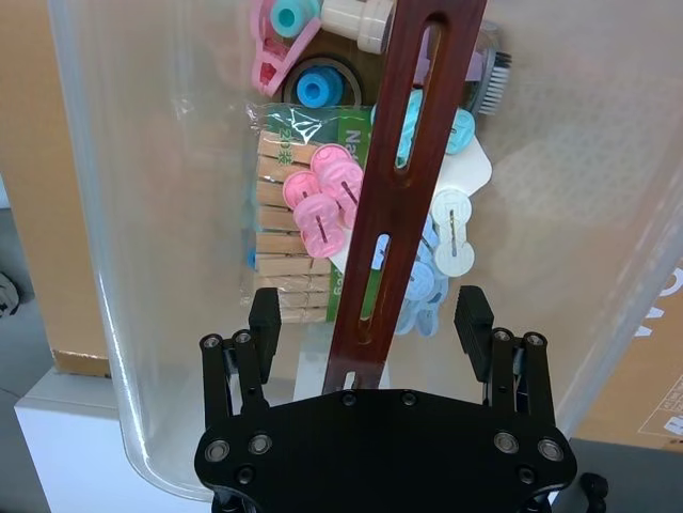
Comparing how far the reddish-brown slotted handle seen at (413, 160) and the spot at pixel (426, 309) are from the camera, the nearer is the reddish-brown slotted handle seen at (413, 160).
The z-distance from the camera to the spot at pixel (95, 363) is 393 millimeters.
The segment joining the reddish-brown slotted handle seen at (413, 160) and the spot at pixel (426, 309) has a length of 204 millimeters.
